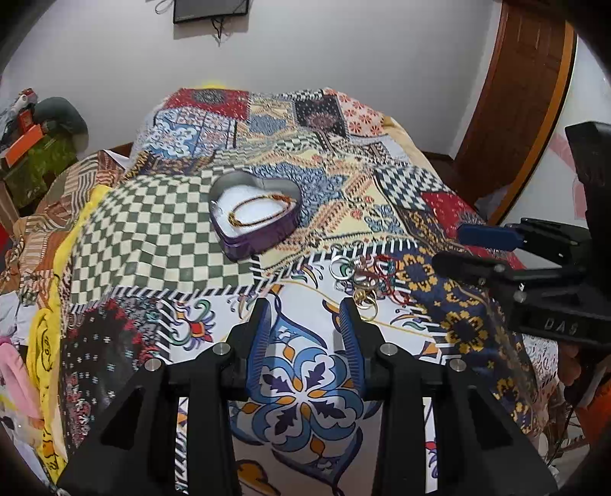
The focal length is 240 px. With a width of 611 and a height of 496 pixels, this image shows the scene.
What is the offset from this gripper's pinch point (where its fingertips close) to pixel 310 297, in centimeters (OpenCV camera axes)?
(0.3, 0.2, 3.7)

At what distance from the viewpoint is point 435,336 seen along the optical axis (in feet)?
0.453

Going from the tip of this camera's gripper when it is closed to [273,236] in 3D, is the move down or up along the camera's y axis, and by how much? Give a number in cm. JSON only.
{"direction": "up", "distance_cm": 4.4}

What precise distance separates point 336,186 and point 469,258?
0.198 meters

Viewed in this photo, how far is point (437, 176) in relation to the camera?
1.781ft

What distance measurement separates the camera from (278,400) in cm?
11.1

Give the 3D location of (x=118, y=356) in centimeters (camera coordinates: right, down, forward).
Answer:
(-14.6, 8.6, 12.4)

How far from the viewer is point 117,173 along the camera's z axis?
0.633m

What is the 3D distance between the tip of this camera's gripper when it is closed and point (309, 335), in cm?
2.8

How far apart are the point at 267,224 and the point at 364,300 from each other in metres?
0.107

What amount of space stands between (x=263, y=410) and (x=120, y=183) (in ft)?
1.193

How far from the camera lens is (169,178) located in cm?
26.6

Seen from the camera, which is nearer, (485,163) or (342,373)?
(342,373)

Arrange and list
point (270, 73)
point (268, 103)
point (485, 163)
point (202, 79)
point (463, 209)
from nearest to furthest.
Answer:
1. point (463, 209)
2. point (268, 103)
3. point (202, 79)
4. point (270, 73)
5. point (485, 163)

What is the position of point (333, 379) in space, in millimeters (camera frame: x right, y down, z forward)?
(16, 78, 122)

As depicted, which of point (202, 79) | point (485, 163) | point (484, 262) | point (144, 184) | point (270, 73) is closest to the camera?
point (484, 262)

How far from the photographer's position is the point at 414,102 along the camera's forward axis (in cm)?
139.7

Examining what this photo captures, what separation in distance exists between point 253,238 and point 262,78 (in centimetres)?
131.9

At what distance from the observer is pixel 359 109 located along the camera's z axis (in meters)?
0.636

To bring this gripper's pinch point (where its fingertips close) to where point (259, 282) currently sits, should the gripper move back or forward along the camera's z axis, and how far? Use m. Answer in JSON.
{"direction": "forward", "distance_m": 0.070}

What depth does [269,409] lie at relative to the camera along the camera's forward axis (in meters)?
0.107

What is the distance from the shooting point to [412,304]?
16.6 cm

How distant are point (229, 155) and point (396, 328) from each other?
392mm

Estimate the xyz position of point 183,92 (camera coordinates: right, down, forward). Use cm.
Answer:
(-36.9, -46.6, 52.5)

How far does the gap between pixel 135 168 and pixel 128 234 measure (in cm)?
17.9

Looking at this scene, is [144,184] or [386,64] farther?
[386,64]

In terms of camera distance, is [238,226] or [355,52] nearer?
[238,226]
